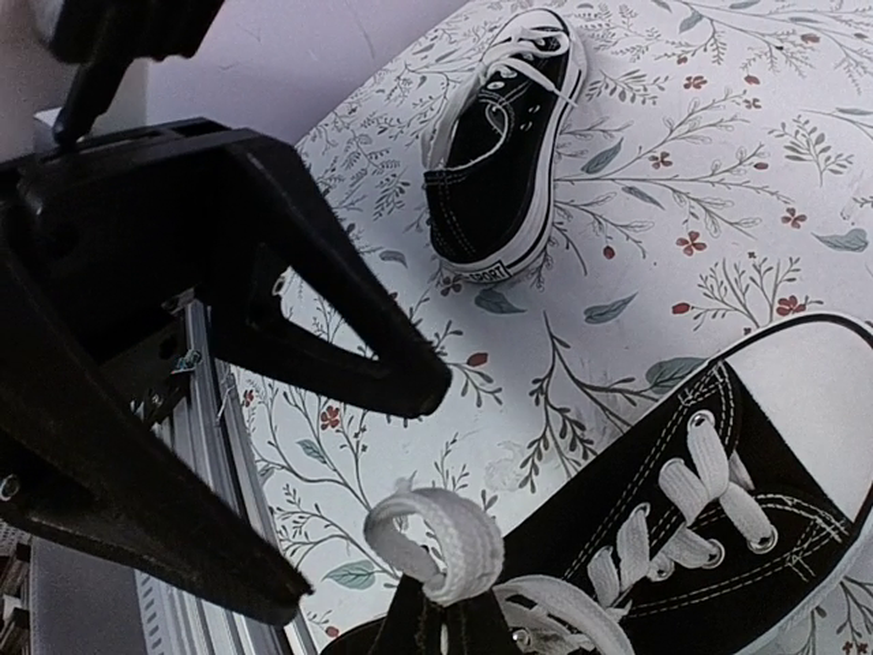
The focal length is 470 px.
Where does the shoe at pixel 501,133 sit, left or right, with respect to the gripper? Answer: Right.
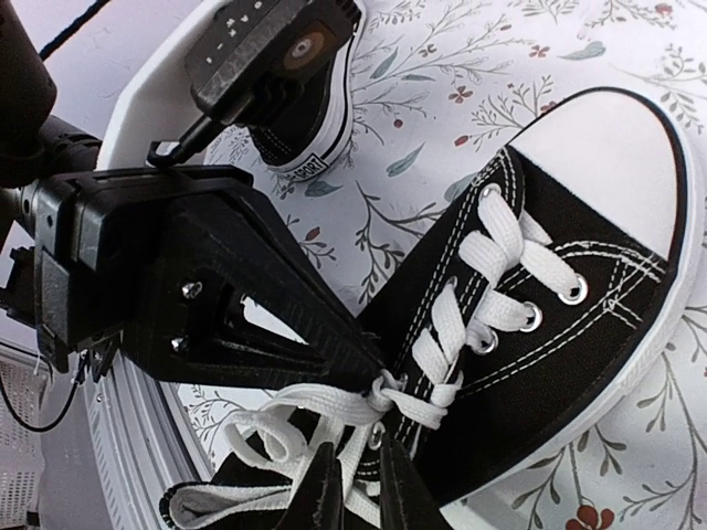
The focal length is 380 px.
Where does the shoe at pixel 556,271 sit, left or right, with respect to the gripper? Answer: Right.
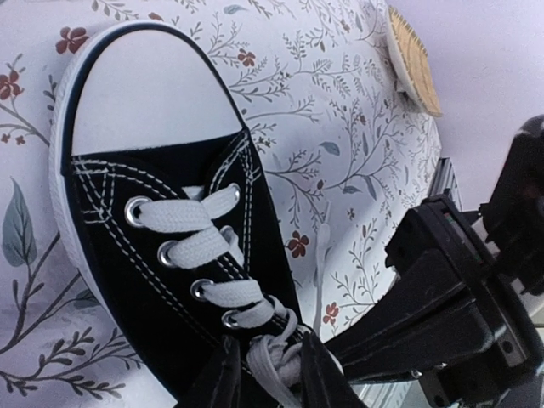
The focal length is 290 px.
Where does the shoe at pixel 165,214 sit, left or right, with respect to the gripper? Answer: Left.
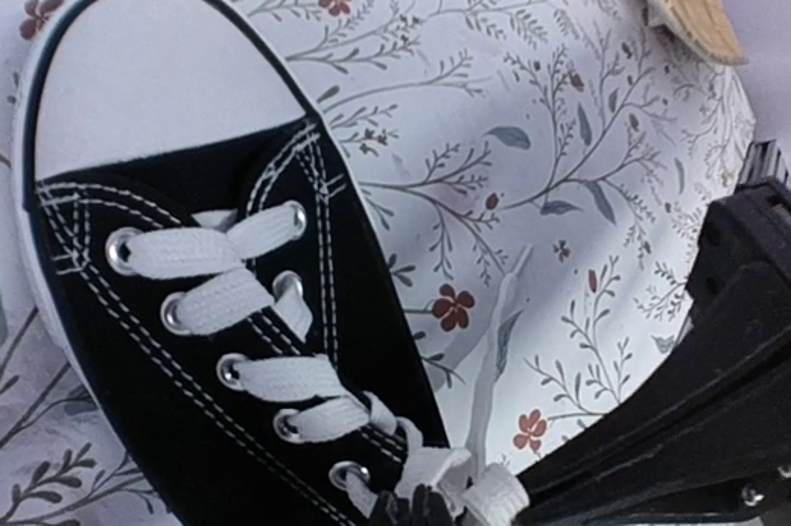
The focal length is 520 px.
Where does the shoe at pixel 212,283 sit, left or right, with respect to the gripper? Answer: Left.
